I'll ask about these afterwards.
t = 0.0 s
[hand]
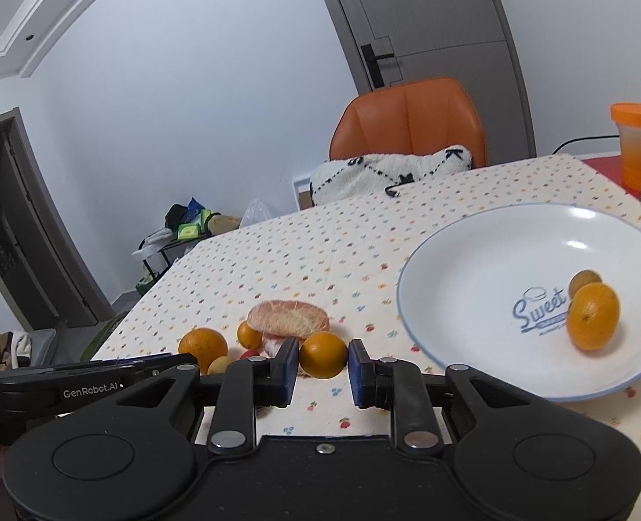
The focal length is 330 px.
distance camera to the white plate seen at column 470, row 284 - 24 cm
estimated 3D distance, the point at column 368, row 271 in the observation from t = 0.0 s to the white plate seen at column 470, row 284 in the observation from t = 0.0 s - 11 cm
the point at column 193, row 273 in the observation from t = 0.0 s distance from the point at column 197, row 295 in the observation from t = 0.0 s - 9 cm
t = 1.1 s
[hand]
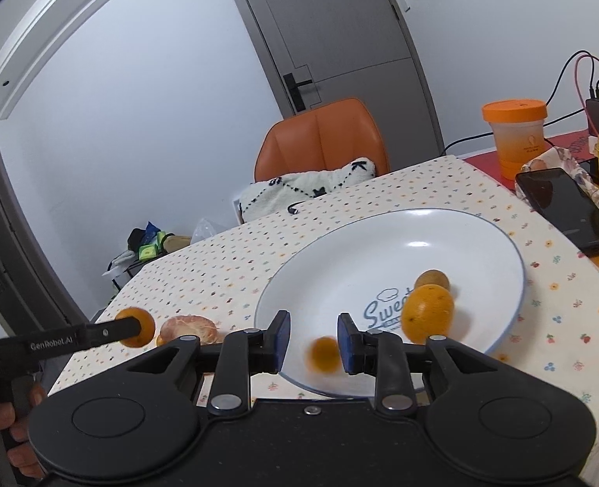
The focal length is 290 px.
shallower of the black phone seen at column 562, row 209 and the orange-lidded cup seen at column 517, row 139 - the black phone
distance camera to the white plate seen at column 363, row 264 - 28 cm
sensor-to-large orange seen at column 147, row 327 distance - 23 cm
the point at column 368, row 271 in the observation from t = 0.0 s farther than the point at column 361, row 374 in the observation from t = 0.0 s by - 23 cm
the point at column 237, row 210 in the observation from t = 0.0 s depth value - 198 cm
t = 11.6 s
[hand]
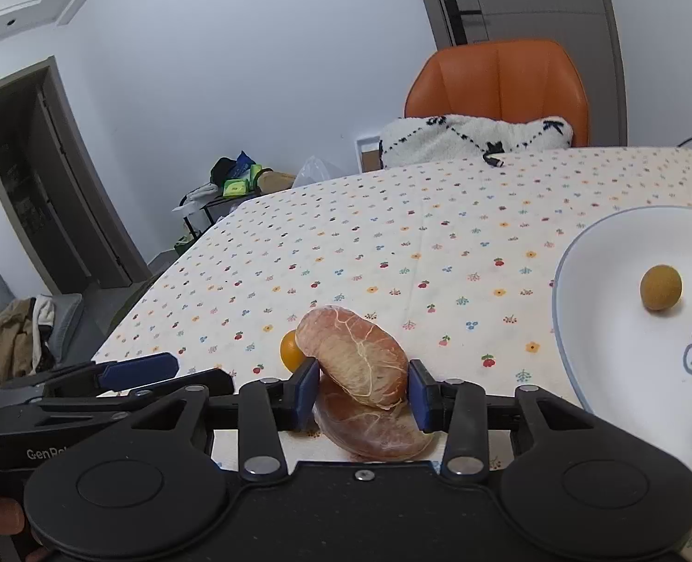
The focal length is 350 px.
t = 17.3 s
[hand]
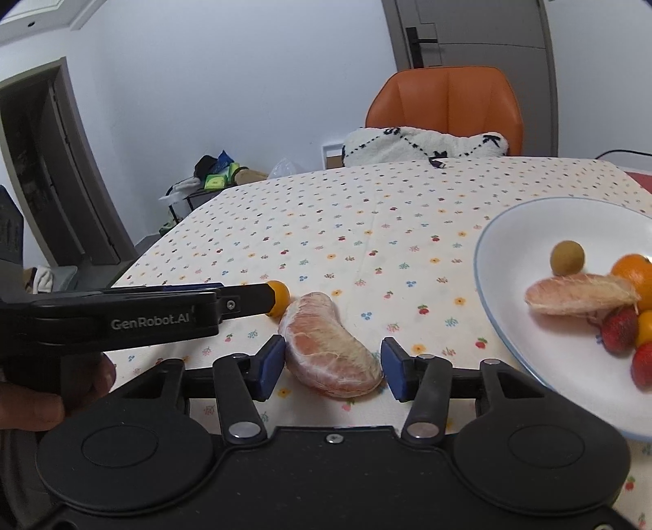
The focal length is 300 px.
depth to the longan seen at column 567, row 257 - 16 cm
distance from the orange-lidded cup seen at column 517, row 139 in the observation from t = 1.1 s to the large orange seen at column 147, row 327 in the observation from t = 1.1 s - 48 cm
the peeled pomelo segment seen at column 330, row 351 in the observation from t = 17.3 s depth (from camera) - 13 cm
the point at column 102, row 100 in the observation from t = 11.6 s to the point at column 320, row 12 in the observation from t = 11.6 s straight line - 175 cm
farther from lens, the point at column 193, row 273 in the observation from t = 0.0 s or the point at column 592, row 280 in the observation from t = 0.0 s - the point at column 193, row 273 in the observation from t = 0.0 s
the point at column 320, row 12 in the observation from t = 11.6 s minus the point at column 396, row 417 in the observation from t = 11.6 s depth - 116 cm
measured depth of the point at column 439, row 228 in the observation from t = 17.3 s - 27 cm
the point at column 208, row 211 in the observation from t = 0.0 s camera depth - 189 cm
